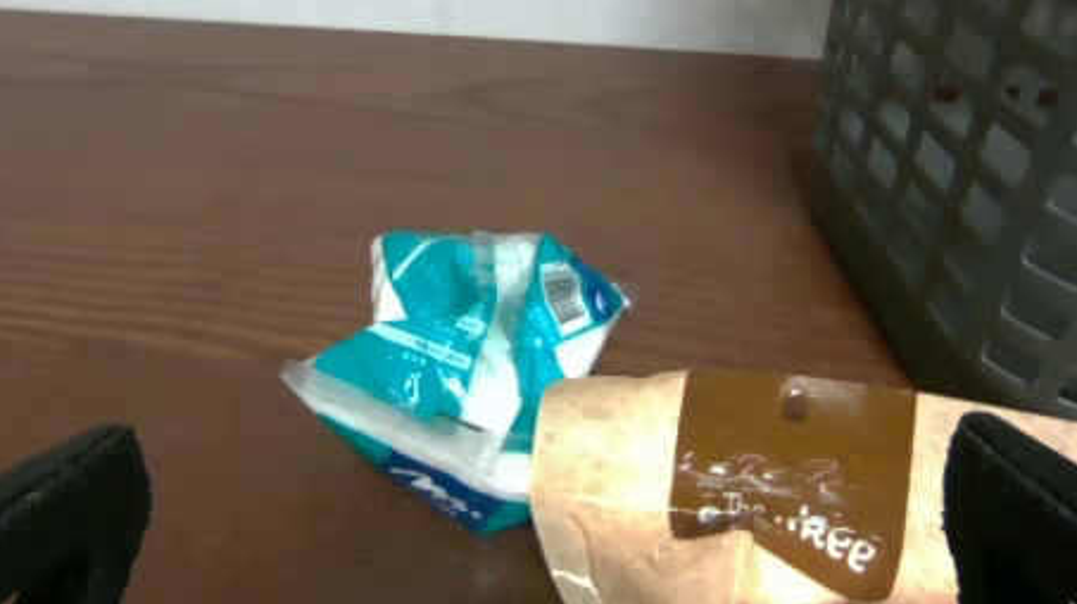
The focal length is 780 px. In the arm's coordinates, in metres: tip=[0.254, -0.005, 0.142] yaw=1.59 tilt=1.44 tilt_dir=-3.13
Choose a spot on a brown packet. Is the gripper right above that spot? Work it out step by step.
Brown packet: at (735, 495)
Spot straight below the gripper: below the image
Offset right in the image ~ 0.074 m
Offset up in the image ~ 0.081 m
Image right, in the arm's axes = (cos(yaw), sin(yaw)) = (cos(1.59), sin(1.59)) = (-0.019, 1.000)
Image up, in the arm's axes = (-sin(yaw), cos(yaw)) = (-1.000, -0.019)
Move = offset right * image right + offset up * image up = 0.074 * (-0.019, 1.000) + 0.081 * (-1.000, -0.019) = (-0.082, 0.072) m
New position = tip + move = (0.254, -0.005) + (-0.082, 0.072) = (0.172, 0.067) m
Length of the move = sqrt((-0.082)**2 + 0.072**2) = 0.109 m
Lined up (within 0.02 m)? 0.109 >= 0.02, so no
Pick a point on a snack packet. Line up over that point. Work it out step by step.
Snack packet: at (498, 312)
Spot straight below the gripper: below the image
Offset right in the image ~ 0.002 m
Offset up in the image ~ 0.143 m
Image right, in the arm's axes = (cos(yaw), sin(yaw)) = (cos(1.59), sin(1.59)) = (-0.019, 1.000)
Image up, in the arm's axes = (-sin(yaw), cos(yaw)) = (-1.000, -0.019)
Move = offset right * image right + offset up * image up = 0.002 * (-0.019, 1.000) + 0.143 * (-1.000, -0.019) = (-0.143, -0.001) m
New position = tip + move = (0.254, -0.005) + (-0.143, -0.001) = (0.111, -0.006) m
Length of the move = sqrt((-0.143)**2 + (-0.001)**2) = 0.143 m
Already lined up (within 0.02 m)? 0.143 >= 0.02, so no
